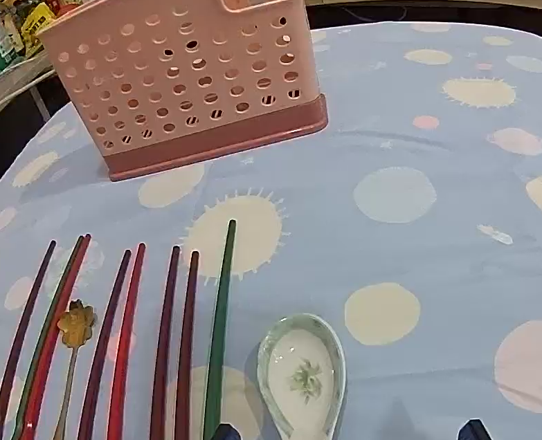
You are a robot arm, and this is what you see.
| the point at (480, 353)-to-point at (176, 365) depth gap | 4 cm. |
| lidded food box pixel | Can't see any lidded food box. |
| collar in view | No. |
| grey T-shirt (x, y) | Grey T-shirt not found. |
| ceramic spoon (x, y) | (305, 414) |
